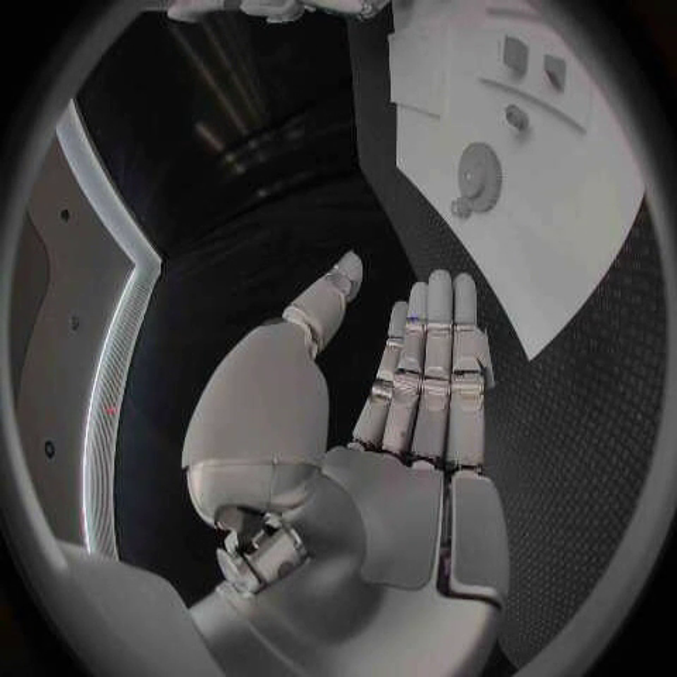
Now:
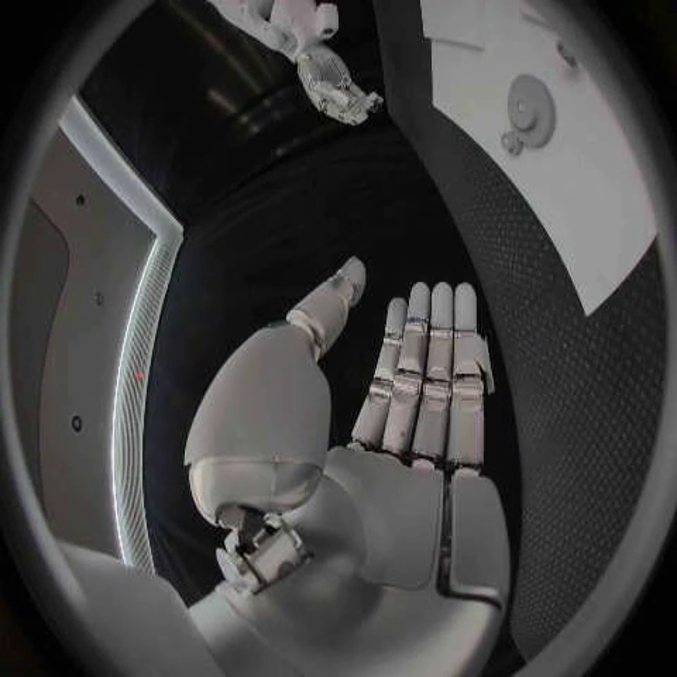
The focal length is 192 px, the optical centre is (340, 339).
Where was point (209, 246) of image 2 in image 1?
[187, 282]
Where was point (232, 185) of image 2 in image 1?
[212, 223]
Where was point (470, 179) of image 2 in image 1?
[427, 237]
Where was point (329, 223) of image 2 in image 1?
[302, 269]
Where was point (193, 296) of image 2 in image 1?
[169, 332]
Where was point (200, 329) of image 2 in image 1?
[176, 366]
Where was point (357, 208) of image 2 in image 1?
[329, 255]
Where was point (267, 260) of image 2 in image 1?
[242, 302]
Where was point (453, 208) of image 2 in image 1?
[414, 261]
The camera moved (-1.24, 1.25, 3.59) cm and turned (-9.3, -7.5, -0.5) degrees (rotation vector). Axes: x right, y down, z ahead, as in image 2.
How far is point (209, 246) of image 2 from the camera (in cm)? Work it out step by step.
Match in image 1: (187, 282)
Lens distortion: too large to triangulate
Depth ≈ 103.4 cm
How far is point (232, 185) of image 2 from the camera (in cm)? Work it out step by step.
Match in image 1: (212, 223)
Lens distortion: too large to triangulate
Depth ≈ 107.1 cm
